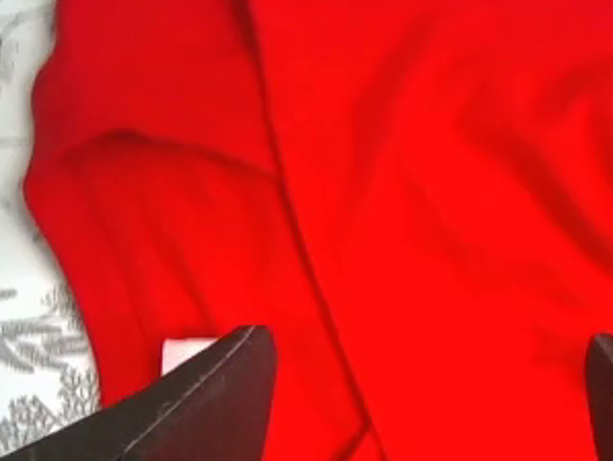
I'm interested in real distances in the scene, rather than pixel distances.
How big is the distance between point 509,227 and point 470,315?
1.38 inches

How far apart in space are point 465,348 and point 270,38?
12.5 centimetres

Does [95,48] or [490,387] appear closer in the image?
[95,48]

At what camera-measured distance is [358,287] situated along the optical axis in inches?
10.65

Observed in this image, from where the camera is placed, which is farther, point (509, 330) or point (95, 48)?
point (509, 330)

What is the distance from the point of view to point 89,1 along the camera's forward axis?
0.244 m

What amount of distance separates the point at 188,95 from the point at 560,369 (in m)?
0.165

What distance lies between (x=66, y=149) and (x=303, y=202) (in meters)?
0.072

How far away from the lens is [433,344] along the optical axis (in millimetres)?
278

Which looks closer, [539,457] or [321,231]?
[321,231]

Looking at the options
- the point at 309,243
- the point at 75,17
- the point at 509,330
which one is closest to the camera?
the point at 75,17

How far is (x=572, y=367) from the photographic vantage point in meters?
0.294

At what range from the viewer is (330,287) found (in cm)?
26.8

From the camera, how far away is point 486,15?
10.97 inches

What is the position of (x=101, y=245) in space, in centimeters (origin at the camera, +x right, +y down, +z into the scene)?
(-5.9, 0.5, 25.0)

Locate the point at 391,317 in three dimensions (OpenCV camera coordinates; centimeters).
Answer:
(2.9, 3.0, 27.4)

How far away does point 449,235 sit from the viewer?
279mm

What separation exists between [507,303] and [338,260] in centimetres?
6.6

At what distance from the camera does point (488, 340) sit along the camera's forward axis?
284mm

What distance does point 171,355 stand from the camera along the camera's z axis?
0.252m

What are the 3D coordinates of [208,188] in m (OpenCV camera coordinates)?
(-0.029, -0.013, 0.258)

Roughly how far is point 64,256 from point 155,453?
6.51 inches

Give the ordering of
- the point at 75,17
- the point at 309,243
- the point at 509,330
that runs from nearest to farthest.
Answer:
the point at 75,17, the point at 309,243, the point at 509,330
